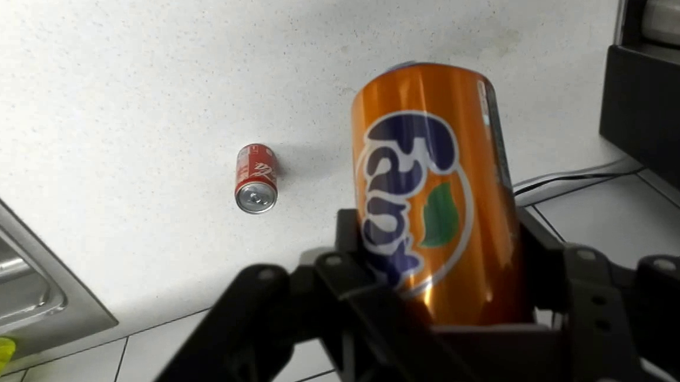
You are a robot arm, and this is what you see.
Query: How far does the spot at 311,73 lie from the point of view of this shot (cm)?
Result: Approximately 59.4 centimeters.
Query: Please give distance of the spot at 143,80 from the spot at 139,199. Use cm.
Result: Approximately 19.4 centimeters.
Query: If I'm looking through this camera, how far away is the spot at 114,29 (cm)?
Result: I'd say 52.5 centimeters.
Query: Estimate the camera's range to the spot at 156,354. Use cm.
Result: The camera is 78.2 centimeters from the spot at 156,354.
